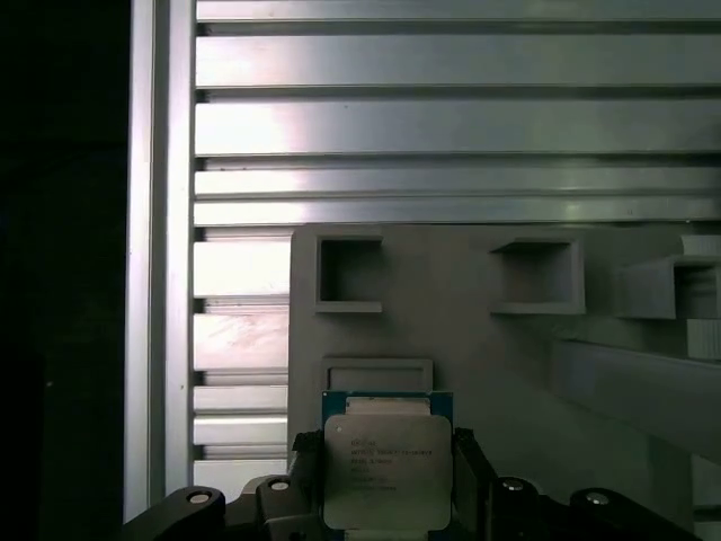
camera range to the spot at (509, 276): 9.6 in
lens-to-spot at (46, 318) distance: 42.0 in
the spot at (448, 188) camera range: 10.0 in
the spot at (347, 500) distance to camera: 5.8 in
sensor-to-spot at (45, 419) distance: 41.3 in
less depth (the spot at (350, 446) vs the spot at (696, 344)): The spot at (350, 446)
